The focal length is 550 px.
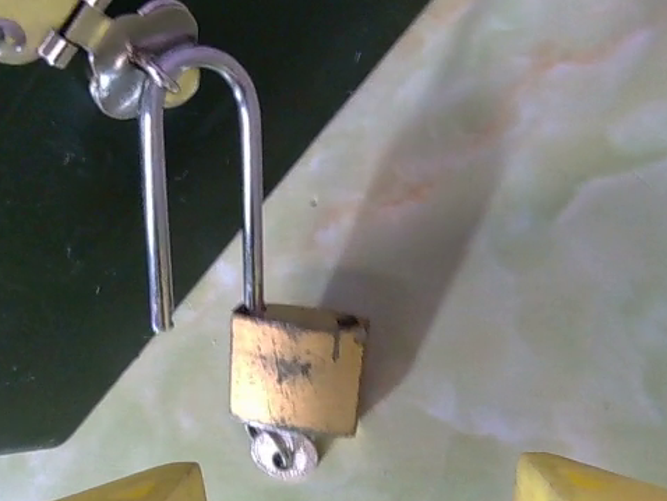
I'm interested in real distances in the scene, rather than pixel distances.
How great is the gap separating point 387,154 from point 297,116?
0.024 m

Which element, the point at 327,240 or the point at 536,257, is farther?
the point at 327,240

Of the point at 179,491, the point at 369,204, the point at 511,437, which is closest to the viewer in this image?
the point at 179,491

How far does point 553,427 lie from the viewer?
0.107 metres

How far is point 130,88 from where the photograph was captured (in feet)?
0.313

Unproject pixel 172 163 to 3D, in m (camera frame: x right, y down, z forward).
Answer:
(-0.036, -0.019, 0.122)

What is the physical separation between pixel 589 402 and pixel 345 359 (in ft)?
0.164

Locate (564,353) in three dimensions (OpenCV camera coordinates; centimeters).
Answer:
(4.7, 2.1, 10.9)

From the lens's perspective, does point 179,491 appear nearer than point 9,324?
Yes

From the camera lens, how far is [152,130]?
0.098m

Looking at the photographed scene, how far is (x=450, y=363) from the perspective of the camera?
0.391 ft

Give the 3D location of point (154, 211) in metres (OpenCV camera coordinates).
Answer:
(-0.033, -0.007, 0.101)

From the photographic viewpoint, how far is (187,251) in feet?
0.473

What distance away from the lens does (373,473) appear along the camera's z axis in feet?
0.399

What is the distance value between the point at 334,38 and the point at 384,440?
0.094 m

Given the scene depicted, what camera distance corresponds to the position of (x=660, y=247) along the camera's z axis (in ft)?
0.346

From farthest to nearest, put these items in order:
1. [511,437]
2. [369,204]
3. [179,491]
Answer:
[369,204] > [511,437] > [179,491]

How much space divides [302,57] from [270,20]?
1.3cm

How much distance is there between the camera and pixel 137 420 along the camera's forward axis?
0.508 ft

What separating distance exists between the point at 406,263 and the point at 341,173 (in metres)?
0.031

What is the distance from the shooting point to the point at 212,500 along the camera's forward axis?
0.139 m

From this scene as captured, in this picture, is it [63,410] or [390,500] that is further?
[63,410]

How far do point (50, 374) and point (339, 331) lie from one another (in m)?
0.081
